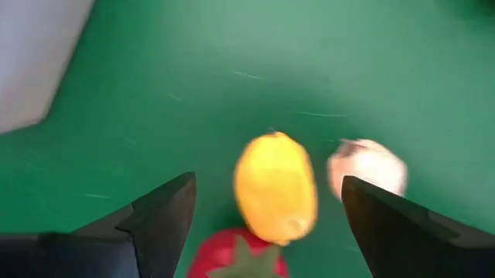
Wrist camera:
**Question:** To aim the TCP right at the strawberry seen at column 235, row 259, is that up or down in the image?
**Answer:** down

**Question:** fingers -> the lemon seen at column 276, row 188: lateral, vertical, depth? No need to be exact.
**Answer:** right by 0 in; down by 1 in; forward by 1 in

**Question:** Am I to the right of the strawberry seen at column 235, row 259, meaning I should slide left? Answer yes or no.
**Answer:** yes

